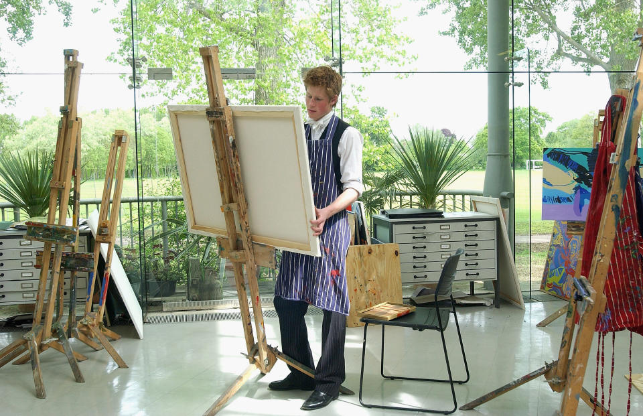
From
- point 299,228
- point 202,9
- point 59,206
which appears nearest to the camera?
point 299,228

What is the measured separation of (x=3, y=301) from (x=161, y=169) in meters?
1.46

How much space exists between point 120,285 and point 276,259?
1.29m

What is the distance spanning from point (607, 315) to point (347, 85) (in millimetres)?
3285

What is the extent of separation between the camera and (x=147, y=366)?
356 cm

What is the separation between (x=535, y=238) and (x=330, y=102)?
2.90 m

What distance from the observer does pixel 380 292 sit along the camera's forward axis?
432 cm

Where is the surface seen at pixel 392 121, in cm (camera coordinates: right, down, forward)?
(60, -73, 508)

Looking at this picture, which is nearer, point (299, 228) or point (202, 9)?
point (299, 228)

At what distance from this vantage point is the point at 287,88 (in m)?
4.92

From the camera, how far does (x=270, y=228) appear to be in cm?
270

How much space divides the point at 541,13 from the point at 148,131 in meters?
3.44

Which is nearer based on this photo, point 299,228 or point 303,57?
point 299,228

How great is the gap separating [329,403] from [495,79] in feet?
10.9

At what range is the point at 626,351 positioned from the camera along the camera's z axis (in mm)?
3721

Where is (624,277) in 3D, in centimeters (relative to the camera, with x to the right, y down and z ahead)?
(107, 25, 214)

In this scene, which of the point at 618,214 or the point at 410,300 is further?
the point at 410,300

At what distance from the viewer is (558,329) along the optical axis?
4.18 meters

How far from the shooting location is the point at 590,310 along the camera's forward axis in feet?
6.64

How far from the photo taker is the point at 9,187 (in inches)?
183

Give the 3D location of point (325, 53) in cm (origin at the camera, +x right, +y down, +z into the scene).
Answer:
(3, -127, 496)

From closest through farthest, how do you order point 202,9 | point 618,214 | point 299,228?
point 618,214 → point 299,228 → point 202,9

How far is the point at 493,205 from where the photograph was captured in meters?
4.82
